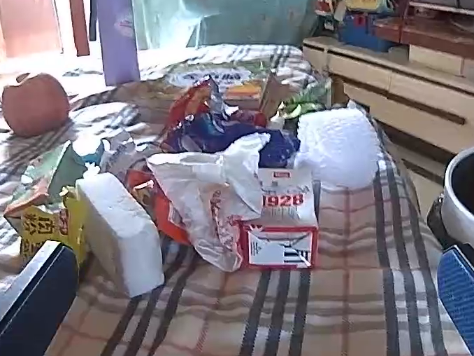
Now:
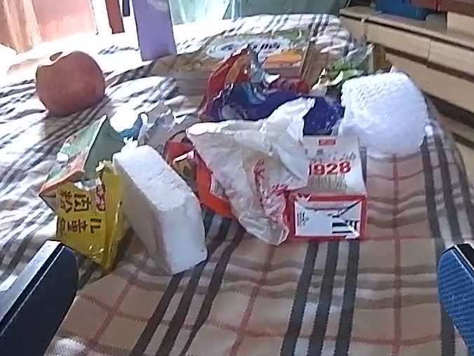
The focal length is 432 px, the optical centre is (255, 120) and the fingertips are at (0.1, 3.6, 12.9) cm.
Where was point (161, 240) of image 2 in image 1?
[120, 264]
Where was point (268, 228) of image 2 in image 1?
[223, 256]
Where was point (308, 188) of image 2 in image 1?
[261, 219]
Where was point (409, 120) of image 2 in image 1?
[362, 155]
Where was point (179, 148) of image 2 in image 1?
[139, 177]
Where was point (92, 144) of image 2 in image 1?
[56, 168]
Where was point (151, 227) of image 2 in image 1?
[111, 252]
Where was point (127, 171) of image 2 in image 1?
[89, 197]
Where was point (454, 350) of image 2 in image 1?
out of view
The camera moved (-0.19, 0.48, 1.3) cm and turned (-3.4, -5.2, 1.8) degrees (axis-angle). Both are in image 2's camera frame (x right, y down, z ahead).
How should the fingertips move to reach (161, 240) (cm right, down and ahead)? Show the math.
Same point in image 1: (120, 264)
Lens distortion: too large to triangulate
Depth ~ 23.1 cm
Right of the camera ~ -5.3 cm
Down from the camera ~ 6.7 cm
Offset = (right, down, depth) - fingertips = (-5.3, 6.7, 23.1) - (0.1, 3.6, 12.9) = (-5.4, 3.1, 10.2) cm
If I closed now, would that point be between the fingertips? no
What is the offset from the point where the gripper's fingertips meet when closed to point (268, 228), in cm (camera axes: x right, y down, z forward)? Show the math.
Same point in image 1: (223, 256)
Lens distortion: small
Corrected for the turn = (223, 256) rotated by (3.4, 5.2, -1.8) degrees = (266, 228)
Disparity in x = 266 - 268 = -2 px, too small to triangulate
Depth ~ 26.2 cm
Right of the camera ~ 0.8 cm
Down from the camera ~ 6.7 cm
Offset = (right, down, depth) - fingertips = (0.8, 6.7, 26.2) - (0.1, 3.6, 12.9) = (0.7, 3.1, 13.3) cm
If I closed now, would that point be between the fingertips? no
